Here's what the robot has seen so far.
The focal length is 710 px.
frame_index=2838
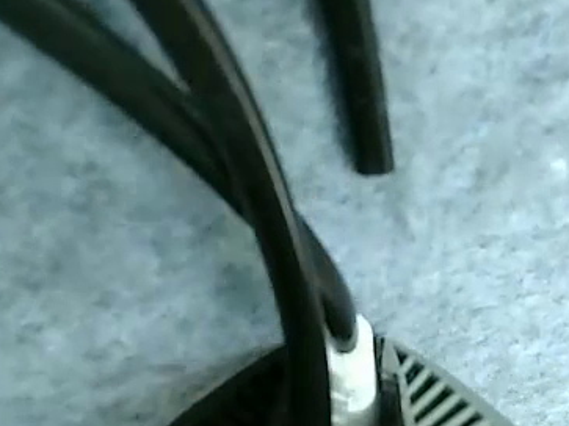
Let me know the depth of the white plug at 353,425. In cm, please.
11.4 centimetres
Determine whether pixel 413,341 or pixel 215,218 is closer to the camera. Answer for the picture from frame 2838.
pixel 215,218
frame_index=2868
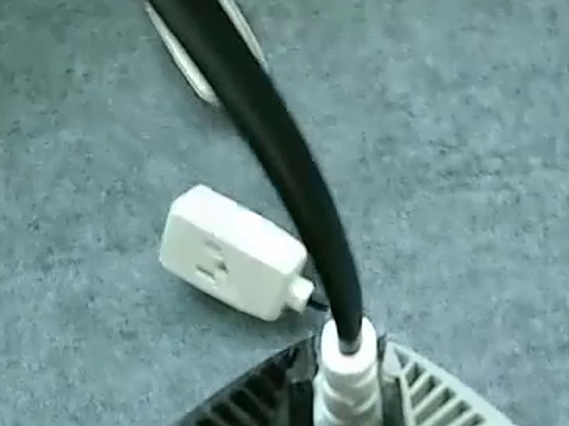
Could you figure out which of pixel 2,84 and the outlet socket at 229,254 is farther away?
pixel 2,84
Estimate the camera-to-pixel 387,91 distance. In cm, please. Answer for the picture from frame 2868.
26.6 centimetres
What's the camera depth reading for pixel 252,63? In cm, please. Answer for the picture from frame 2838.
7.6 centimetres
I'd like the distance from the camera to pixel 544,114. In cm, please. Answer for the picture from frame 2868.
24.4 centimetres
